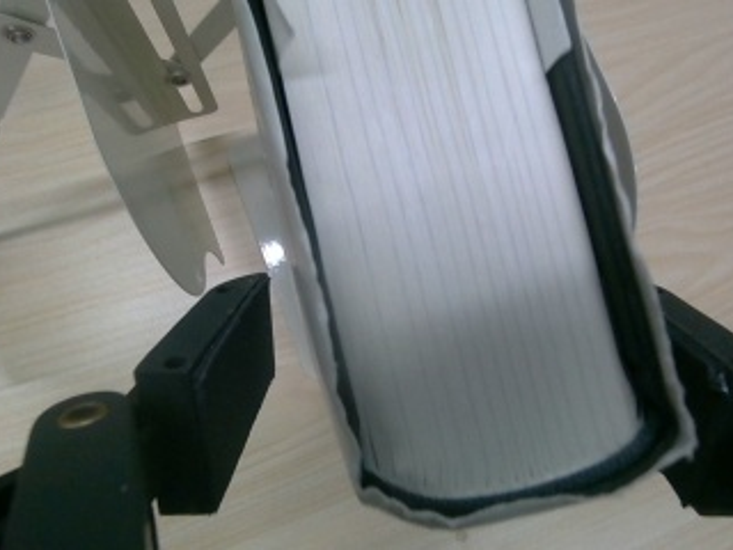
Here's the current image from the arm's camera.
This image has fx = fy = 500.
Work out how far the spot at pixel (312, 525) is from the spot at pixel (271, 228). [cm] 15.3 centimeters
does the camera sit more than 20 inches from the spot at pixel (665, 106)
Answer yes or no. no
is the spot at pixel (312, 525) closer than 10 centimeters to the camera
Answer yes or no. no
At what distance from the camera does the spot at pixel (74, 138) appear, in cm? 26.6 centimeters
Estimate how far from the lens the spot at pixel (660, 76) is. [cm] 30.9 centimeters
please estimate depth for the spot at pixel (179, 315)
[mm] 257 millimeters
